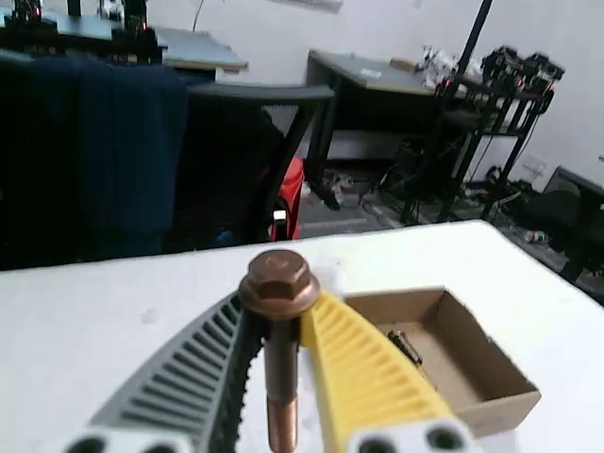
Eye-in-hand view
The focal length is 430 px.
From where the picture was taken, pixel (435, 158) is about 7.2 ft away.
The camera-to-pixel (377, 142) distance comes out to 7.8 ft.
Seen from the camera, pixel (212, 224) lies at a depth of 2.2 ft.
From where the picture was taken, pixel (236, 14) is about 6.0 ft away.
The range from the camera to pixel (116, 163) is 1.4 ft.
